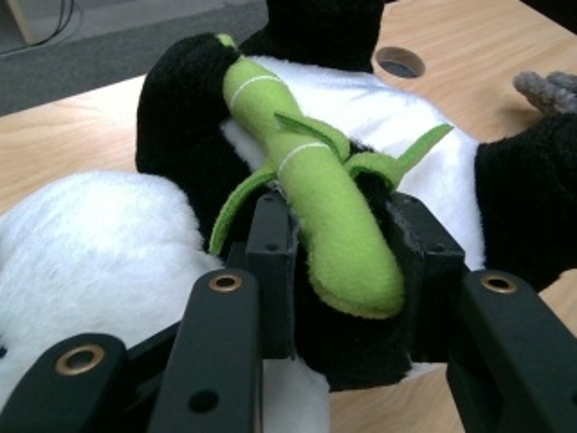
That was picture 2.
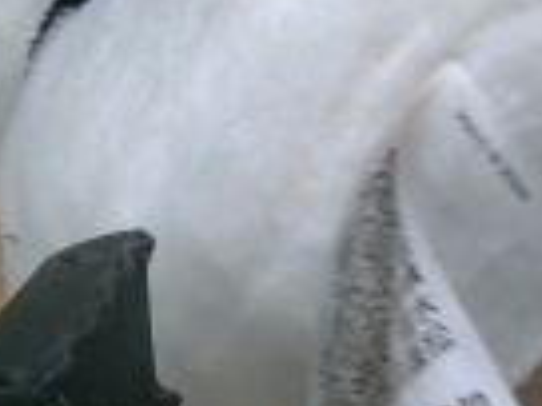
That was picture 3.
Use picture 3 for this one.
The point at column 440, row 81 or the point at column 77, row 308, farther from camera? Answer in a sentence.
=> That's the point at column 440, row 81.
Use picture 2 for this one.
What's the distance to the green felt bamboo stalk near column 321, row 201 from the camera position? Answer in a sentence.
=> I'd say 8.9 centimetres.
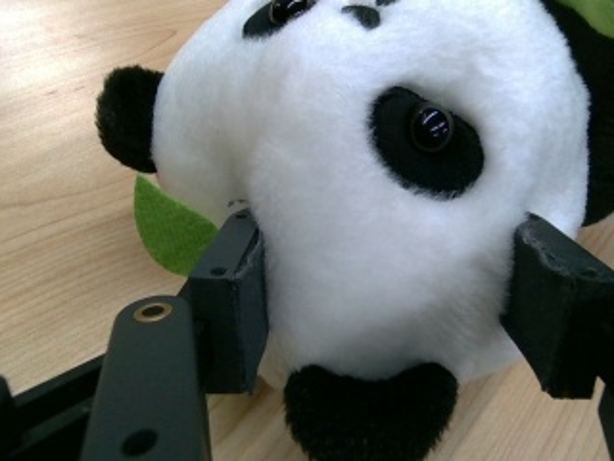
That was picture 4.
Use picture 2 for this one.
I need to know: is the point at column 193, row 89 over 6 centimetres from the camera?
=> yep
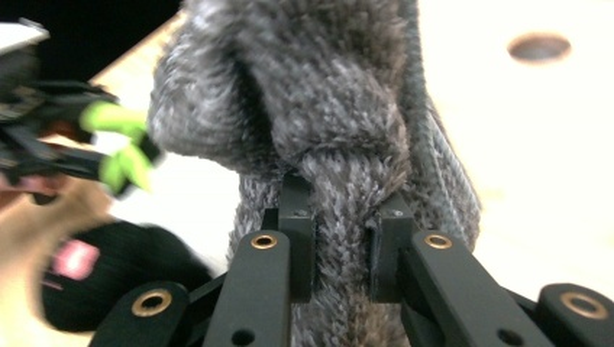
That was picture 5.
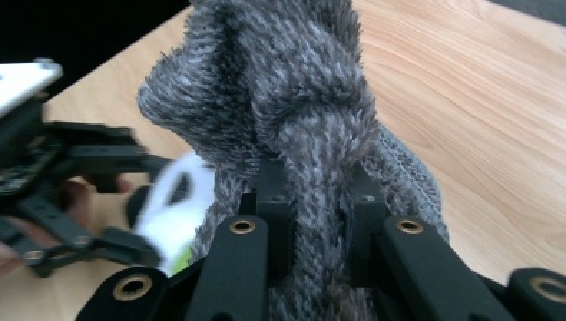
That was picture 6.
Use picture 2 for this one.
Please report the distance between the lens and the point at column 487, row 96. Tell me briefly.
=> Approximately 35.8 centimetres.
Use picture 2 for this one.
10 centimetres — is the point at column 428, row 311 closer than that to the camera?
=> yep
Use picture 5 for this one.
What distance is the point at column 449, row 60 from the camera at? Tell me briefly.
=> Depth: 32.1 centimetres.
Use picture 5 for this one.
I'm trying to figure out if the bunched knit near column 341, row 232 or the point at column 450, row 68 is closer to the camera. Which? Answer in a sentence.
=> The bunched knit near column 341, row 232 is closer.
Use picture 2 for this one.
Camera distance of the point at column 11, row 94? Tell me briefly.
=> Close to 115.3 centimetres.
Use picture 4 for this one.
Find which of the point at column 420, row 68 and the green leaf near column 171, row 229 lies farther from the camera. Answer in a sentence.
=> The green leaf near column 171, row 229 is more distant.
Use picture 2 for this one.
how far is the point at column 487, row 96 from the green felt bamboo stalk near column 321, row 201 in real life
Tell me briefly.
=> Roughly 34.0 centimetres in a straight line.
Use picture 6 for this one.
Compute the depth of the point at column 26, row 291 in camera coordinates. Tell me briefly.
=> Approximately 28.5 centimetres.
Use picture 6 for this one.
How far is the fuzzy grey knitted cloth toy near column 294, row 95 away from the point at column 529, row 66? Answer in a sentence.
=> I get 30.8 centimetres.
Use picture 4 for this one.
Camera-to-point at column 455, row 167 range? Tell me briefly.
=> Estimated at 7.8 centimetres.
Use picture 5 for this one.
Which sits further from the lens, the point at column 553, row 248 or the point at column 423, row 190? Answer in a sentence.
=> That would be the point at column 553, row 248.
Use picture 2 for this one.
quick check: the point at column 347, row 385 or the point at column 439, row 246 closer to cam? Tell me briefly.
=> Closer: the point at column 439, row 246
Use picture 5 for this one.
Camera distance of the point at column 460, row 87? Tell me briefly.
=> Roughly 29.5 centimetres.
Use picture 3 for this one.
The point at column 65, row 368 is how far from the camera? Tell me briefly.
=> 6.9 centimetres.
